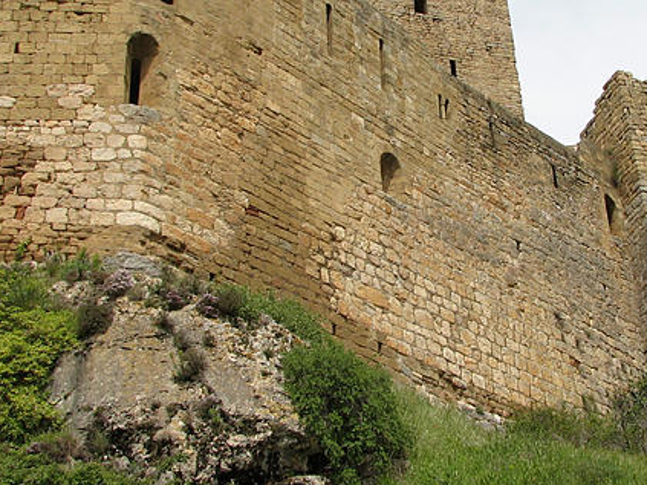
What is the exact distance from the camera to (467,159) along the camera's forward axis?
58.5 feet

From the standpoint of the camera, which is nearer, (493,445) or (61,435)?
(61,435)

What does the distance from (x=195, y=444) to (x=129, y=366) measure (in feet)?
3.25

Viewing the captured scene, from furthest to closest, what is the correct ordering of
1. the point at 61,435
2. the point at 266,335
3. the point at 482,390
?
the point at 482,390 → the point at 266,335 → the point at 61,435

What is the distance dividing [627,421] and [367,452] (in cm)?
747

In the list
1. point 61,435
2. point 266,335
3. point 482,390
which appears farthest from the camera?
point 482,390

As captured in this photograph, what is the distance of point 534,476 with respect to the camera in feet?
37.8

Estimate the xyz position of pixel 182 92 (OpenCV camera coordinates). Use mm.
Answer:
(-1610, -1720, 13402)

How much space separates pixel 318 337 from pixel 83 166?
10.1 ft

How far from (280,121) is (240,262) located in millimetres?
2335

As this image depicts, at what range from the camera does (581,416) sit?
17010 millimetres

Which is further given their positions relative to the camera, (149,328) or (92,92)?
(92,92)

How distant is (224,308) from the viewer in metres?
11.6

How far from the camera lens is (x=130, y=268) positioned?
1171 cm

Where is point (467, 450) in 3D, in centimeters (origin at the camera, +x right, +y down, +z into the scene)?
(153, 221, 1237)

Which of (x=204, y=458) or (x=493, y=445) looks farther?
(x=493, y=445)

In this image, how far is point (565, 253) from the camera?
18776 millimetres

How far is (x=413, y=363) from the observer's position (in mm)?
14855

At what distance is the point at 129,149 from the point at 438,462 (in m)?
4.65

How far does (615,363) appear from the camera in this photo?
18.5 metres

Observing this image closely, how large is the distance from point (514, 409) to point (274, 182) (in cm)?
493

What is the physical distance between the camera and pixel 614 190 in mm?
20796

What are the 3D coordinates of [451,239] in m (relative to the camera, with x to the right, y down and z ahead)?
(1.85, -0.04, 16.65)
